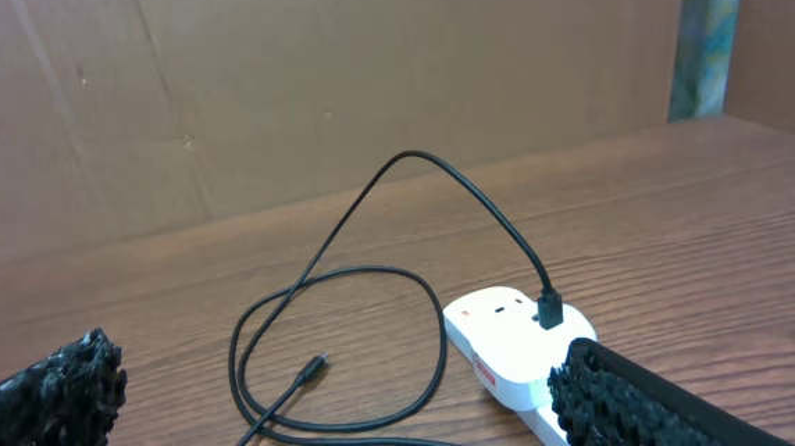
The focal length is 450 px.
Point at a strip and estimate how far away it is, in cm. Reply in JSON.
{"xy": [517, 339], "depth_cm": 26.4}
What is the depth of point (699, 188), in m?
0.47
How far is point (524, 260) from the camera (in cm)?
41.9
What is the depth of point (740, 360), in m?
0.28
